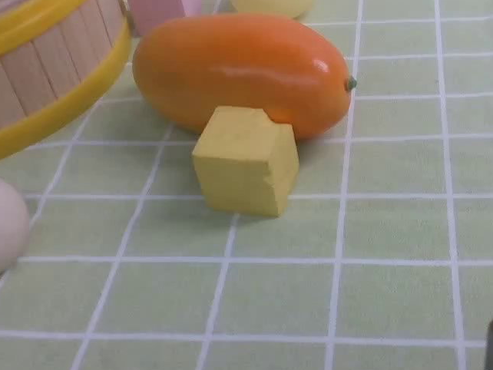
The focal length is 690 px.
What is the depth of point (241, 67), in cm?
32.2
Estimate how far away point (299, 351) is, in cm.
26.8
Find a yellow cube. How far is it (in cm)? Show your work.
Location: (246, 159)
Endpoints: (238, 212), (252, 109)
Apparent size = sqrt((252 - 238)^2 + (212 - 109)^2) = 104 px
Real size ≈ 4.8 cm
Depth = focal length * real size / apparent size = 690 * 4.8 / 104 = 31.8 cm
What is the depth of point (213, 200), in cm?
32.4
